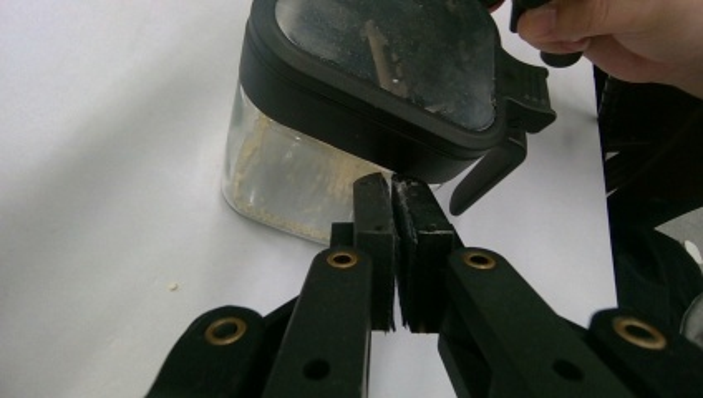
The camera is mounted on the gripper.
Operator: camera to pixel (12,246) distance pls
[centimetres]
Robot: 11.8
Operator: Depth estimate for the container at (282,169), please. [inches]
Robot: 4.8
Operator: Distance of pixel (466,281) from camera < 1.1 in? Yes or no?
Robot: No.
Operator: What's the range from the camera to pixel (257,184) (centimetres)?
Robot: 13.2
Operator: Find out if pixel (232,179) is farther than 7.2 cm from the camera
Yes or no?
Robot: Yes.
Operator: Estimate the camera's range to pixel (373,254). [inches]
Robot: 3.1
